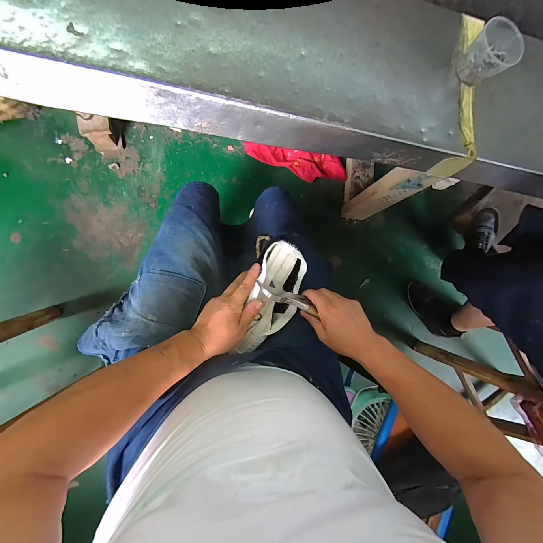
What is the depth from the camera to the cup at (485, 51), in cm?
35.4
